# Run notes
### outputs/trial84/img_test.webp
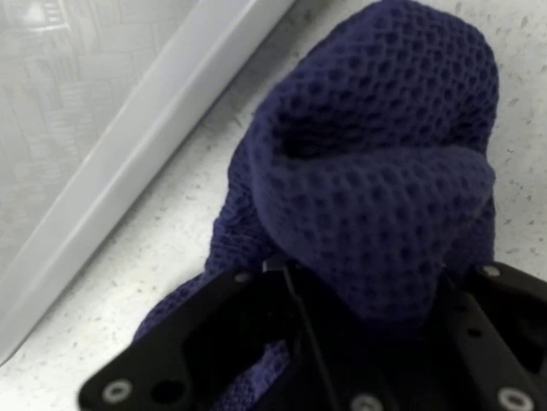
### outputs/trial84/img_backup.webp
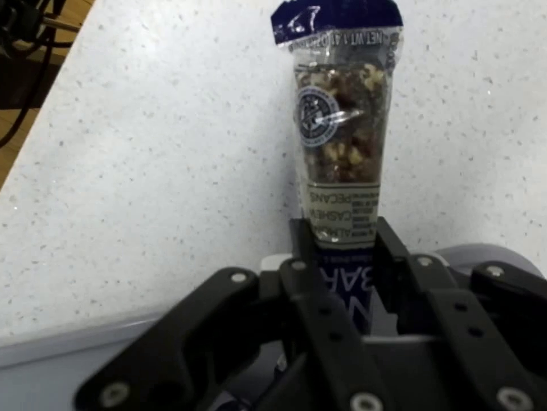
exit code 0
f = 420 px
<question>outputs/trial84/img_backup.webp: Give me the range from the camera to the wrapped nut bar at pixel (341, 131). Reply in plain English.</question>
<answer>Maybe 15.4 cm.</answer>
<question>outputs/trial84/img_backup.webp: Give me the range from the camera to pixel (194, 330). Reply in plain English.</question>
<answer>Around 9.8 cm.</answer>
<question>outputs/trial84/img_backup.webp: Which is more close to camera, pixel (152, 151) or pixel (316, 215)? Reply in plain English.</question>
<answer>Pixel (316, 215) sits closer.</answer>
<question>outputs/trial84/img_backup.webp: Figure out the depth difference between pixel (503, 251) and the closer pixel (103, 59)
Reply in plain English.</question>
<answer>Estimated 4.9 cm.</answer>
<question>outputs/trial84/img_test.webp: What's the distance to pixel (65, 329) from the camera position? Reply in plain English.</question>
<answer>Depth: 18.6 cm.</answer>
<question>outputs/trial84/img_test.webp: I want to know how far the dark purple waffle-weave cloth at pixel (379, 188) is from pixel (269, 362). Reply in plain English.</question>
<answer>That's roughly 6.4 cm.</answer>
